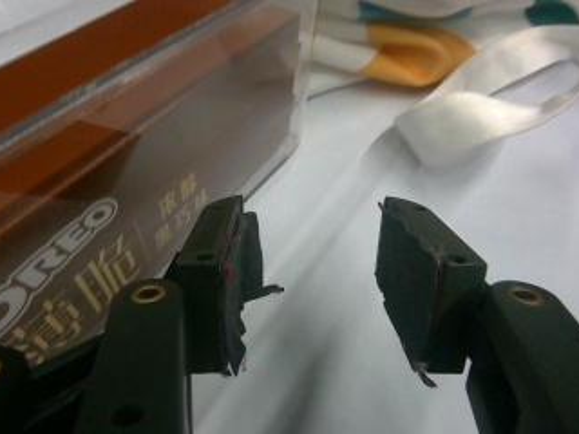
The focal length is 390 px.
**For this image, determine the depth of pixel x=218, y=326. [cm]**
Roughly 7.0 centimetres.

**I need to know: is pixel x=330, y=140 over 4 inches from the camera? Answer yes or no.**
yes

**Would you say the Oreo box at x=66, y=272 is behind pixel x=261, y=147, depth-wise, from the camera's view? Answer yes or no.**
no

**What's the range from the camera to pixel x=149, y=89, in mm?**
I'd estimate 90 millimetres.

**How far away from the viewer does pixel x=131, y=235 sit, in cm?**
I'd estimate 10.7 centimetres.

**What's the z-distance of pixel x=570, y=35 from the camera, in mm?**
That's 235 millimetres.

